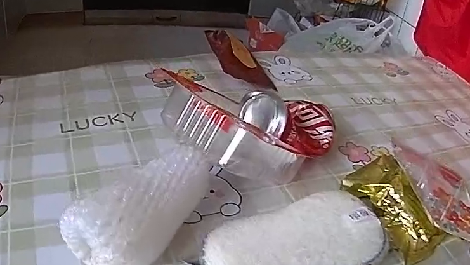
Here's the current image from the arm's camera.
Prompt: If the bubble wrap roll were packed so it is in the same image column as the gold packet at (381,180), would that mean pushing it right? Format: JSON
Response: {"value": "yes"}

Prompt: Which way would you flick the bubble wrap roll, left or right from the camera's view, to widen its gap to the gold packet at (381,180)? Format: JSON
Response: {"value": "left"}

